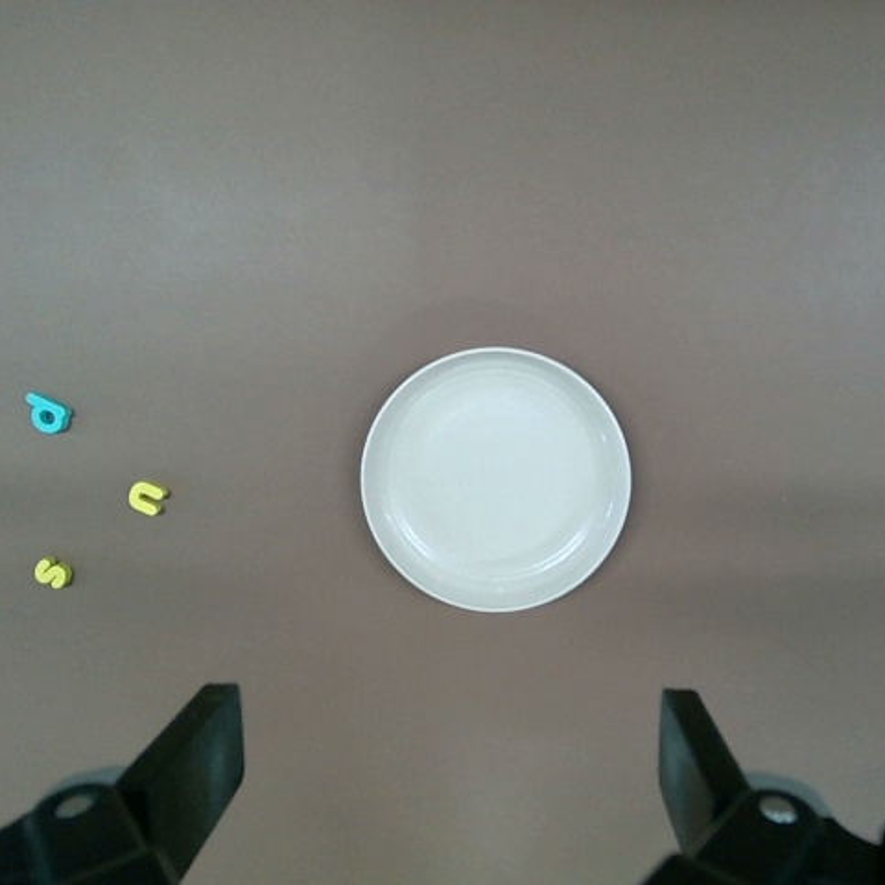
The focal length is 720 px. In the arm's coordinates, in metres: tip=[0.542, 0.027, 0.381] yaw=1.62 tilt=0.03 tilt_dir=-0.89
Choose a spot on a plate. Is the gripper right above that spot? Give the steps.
Plate: at (496, 461)
Where the gripper would land: (498, 456)
Gap right in the picture ≈ -0.001 m
Gap up in the picture ≈ -0.004 m
Picture right, in the arm's axes = (cos(yaw), sin(yaw)) = (cos(1.62), sin(1.62)) = (-0.049, 0.999)
Picture up, in the arm's axes = (-sin(yaw), cos(yaw)) = (-0.999, -0.049)
Move = gap right · picture right + gap up · picture up = -0.001 · (-0.049, 0.999) + (-0.004) · (-0.999, -0.049) = (0.004, -0.001) m
Goal = tip + move = (0.542, 0.027) + (0.004, -0.001) = (0.546, 0.026) m
Distance to move = √(0.004² + (-0.001)²) = 0.004 m
Lined up (within 0.02 m)? 0.004 < 0.02, so yes
